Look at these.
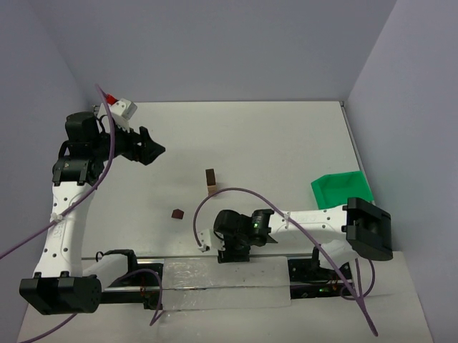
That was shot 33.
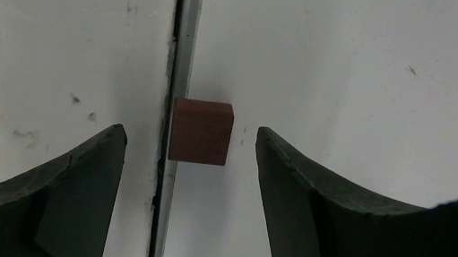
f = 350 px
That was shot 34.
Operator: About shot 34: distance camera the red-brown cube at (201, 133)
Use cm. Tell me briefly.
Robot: Estimated at 17.4 centimeters.
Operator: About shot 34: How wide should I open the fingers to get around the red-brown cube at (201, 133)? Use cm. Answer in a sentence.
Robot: It measures about 3.0 centimeters.
